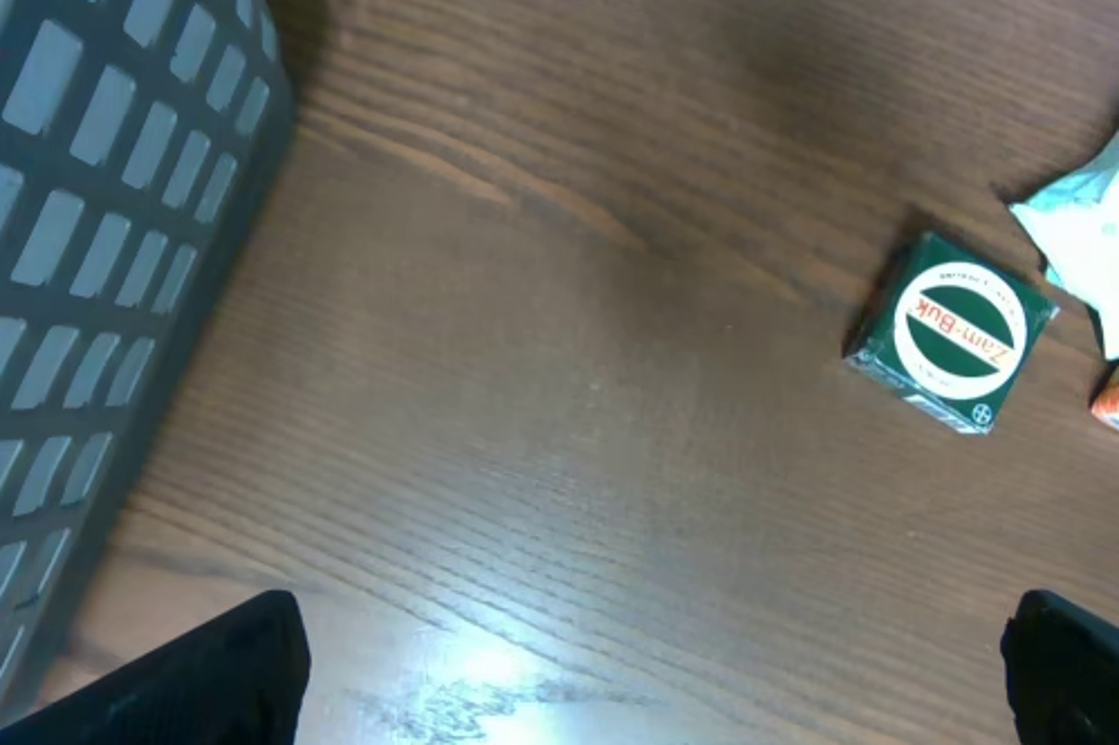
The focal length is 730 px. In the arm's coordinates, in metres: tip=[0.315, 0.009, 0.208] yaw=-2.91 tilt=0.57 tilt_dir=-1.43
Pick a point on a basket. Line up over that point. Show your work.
Basket: at (61, 238)
Going straight down, the gripper lands at: (614, 510)
Gap right in the picture ≈ -0.153 m
Gap up in the picture ≈ 0.078 m
Picture right, in the arm's axes = (cos(yaw), sin(yaw)) = (cos(-2.91), sin(-2.91)) = (-0.973, -0.230)
Picture up, in the arm's axes = (-sin(yaw), cos(yaw)) = (0.230, -0.973)
Move = gap right × picture right + gap up × picture up = -0.153 × (-0.973, -0.230) + 0.078 × (0.230, -0.973) = (0.167, -0.041) m
Target = tip + move = (0.315, 0.009) + (0.167, -0.041) = (0.482, -0.032) m
Distance to move = √(0.167² + (-0.041)²) = 0.172 m
Lined up already (within 0.02 m)? 0.172 ≥ 0.02, so no
